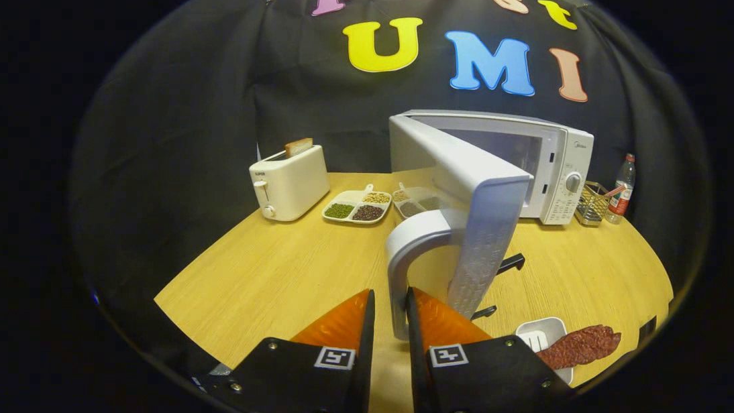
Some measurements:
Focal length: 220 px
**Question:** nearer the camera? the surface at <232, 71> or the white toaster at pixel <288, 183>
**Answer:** The white toaster at pixel <288, 183>

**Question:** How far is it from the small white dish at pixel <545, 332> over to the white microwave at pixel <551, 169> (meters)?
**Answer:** 0.341 meters

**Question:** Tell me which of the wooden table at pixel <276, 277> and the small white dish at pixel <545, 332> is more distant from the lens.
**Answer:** The wooden table

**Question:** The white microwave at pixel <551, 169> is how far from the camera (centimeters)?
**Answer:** 31.3 centimeters

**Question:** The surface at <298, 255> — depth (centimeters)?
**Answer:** 39.9 centimeters

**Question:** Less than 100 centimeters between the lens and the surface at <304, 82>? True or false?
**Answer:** True

